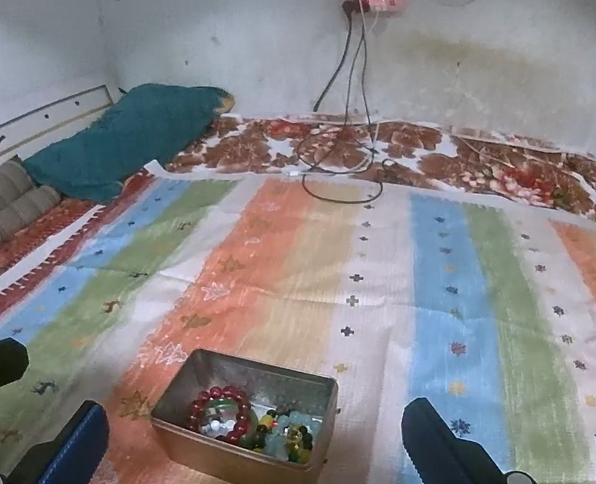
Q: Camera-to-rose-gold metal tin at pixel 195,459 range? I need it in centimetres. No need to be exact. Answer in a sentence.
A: The range from the camera to the rose-gold metal tin at pixel 195,459 is 27 centimeters.
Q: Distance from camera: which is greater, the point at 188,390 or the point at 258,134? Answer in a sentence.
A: Of the point at 188,390 and the point at 258,134, the more distant from the viewpoint is the point at 258,134.
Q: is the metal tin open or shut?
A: It's open, with no lid on it.
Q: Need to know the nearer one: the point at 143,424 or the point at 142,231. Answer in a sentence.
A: When the point at 143,424 and the point at 142,231 are compared by distance to the camera, the closer is the point at 143,424.
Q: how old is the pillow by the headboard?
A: Can't tell its age from a photo.
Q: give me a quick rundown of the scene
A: A bed or similar flat surface is covered with a multicolored striped cloth, with a brown and red floral fabric along the wall behind it. A metal tin holding beaded items sits at the front between dark gripper fingers. There's a teal pillow at the back left, and cables hang down the wall onto the bedding.
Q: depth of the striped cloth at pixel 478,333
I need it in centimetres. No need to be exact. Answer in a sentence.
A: Along the camera's viewing axis, the striped cloth at pixel 478,333 is 43 centimeters out.
